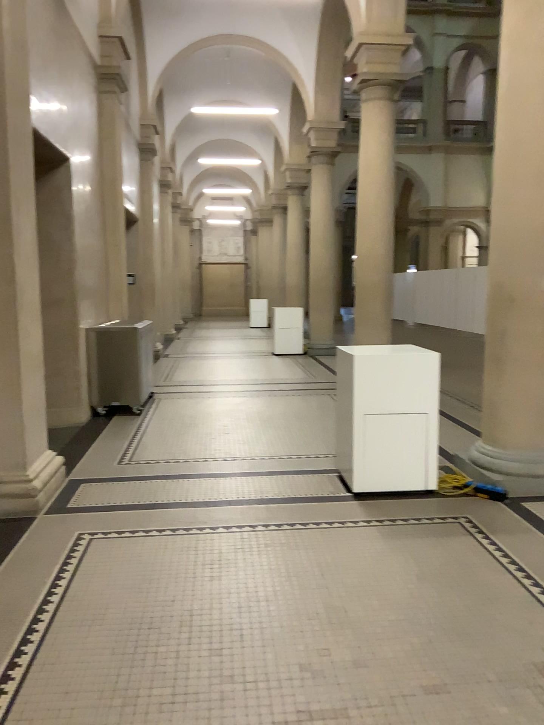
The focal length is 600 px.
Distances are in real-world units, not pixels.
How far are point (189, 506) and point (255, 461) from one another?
919 millimetres

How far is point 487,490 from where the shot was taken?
4.22m

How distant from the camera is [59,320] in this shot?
4.83 m

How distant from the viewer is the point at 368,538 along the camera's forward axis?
3.50 meters

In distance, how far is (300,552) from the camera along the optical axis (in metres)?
3.32

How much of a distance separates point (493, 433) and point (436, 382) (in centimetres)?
70

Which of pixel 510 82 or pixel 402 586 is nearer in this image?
pixel 402 586

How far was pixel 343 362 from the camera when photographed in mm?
4434

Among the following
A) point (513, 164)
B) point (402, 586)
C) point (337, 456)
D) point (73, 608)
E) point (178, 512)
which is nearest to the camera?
point (73, 608)

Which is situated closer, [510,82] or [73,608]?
[73,608]

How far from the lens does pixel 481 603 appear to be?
278 centimetres

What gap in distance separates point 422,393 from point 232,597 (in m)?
2.01

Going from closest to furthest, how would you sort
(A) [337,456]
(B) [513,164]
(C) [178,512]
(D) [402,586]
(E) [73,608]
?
(E) [73,608] < (D) [402,586] < (C) [178,512] < (B) [513,164] < (A) [337,456]

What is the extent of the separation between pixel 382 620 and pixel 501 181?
3.08 metres

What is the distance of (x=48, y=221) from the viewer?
450 cm

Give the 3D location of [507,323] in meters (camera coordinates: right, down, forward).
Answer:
(1.66, -0.27, 4.27)

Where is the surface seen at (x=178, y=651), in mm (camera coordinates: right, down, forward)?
(-381, 1172, 2428)

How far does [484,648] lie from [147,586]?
1.55 meters

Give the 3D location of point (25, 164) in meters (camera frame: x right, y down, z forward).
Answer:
(-1.61, -1.27, 3.91)

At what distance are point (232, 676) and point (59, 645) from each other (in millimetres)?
749

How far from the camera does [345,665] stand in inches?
92.0

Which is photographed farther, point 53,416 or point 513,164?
point 53,416

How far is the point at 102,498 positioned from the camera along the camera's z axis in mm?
4133
